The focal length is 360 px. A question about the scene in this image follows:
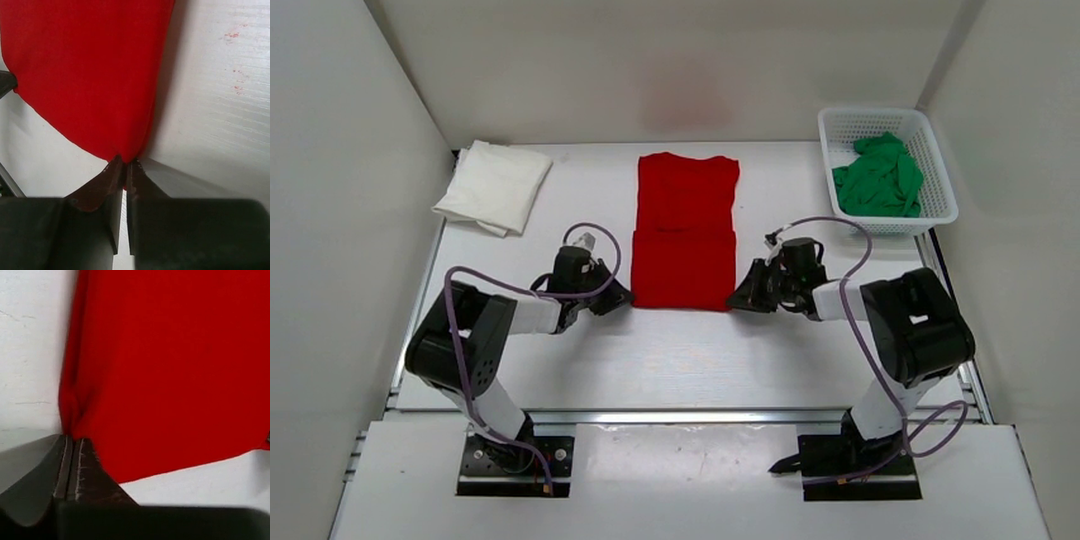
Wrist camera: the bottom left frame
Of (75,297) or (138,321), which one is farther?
(138,321)

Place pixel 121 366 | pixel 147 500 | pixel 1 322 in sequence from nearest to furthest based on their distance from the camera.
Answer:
pixel 1 322
pixel 121 366
pixel 147 500

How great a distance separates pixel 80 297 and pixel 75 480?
2.89 inches

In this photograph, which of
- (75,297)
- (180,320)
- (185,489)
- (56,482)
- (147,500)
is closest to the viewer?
(56,482)

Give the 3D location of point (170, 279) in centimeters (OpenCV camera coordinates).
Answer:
(1.6, -5.7, 16.5)

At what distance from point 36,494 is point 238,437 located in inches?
8.22

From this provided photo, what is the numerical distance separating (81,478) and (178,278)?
0.369ft

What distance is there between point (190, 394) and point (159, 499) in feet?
0.214

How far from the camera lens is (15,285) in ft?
0.373

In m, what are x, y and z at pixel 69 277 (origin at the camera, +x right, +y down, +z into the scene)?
(-0.024, -0.047, 0.129)

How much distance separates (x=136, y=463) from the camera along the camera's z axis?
0.186 m

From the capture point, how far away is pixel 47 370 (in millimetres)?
132

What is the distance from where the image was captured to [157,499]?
0.215 meters

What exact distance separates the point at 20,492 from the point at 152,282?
0.109 m

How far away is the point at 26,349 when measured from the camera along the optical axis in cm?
12.3

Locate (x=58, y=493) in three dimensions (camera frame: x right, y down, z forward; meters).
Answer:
(-0.019, 0.022, 0.086)

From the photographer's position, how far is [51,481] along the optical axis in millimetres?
93

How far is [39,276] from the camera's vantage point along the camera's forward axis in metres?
0.120

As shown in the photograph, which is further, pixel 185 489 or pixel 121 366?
pixel 185 489

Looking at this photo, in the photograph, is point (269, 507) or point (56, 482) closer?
point (56, 482)

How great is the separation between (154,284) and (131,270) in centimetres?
1.6

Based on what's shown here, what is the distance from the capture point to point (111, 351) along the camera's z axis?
14.9cm

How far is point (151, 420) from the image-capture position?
0.606ft
